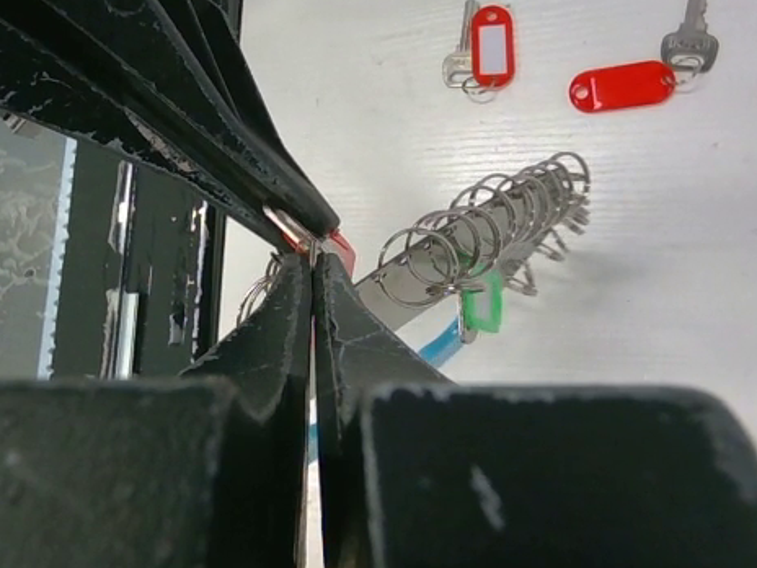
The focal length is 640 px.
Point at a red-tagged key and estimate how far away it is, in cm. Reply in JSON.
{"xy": [643, 84], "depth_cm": 31.4}
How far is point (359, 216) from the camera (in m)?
0.36
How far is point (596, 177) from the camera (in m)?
0.32
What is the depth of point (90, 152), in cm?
45.3
